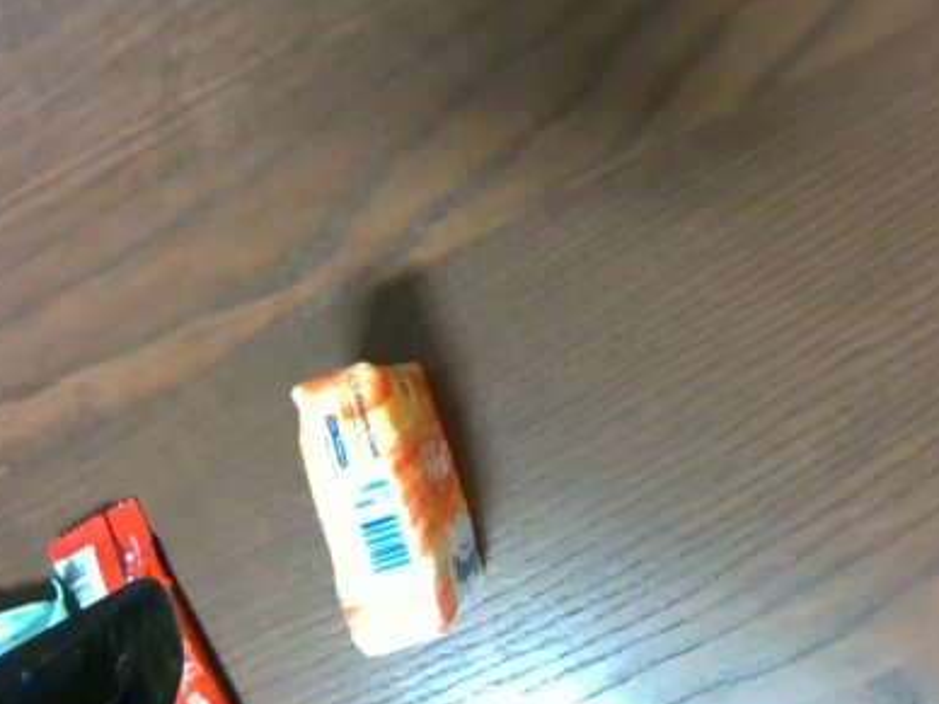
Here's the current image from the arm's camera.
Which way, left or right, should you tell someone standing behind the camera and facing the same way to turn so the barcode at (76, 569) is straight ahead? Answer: Left
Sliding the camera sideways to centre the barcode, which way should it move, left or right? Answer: Left
